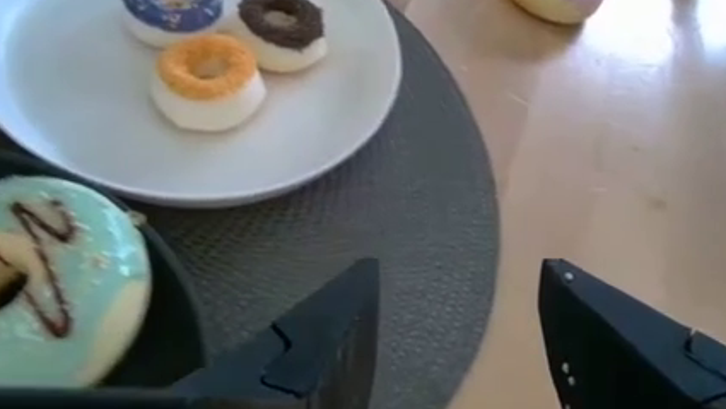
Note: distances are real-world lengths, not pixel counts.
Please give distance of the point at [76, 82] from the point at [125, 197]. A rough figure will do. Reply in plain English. The segment joining the point at [76, 82] and the point at [125, 197] has a length of 7 cm.
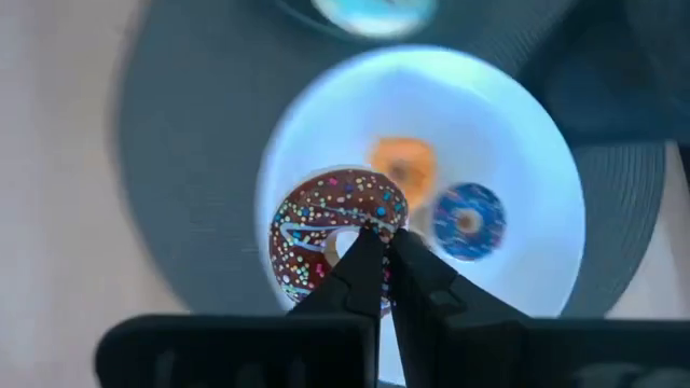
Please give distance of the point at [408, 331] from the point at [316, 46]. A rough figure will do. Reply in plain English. The segment joining the point at [408, 331] and the point at [316, 46] has a length of 20 cm.
